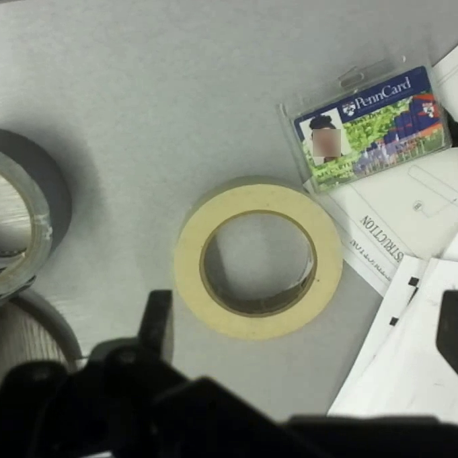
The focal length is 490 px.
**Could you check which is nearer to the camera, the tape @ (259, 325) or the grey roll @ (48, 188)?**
The grey roll.

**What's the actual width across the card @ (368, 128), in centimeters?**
Approximately 5.6 centimeters.

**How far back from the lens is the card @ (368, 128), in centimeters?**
Approximately 32.1 centimeters.

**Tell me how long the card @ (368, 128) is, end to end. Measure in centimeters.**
Approximately 9.0 centimeters.

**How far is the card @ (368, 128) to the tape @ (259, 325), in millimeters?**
Approximately 157 millimeters.

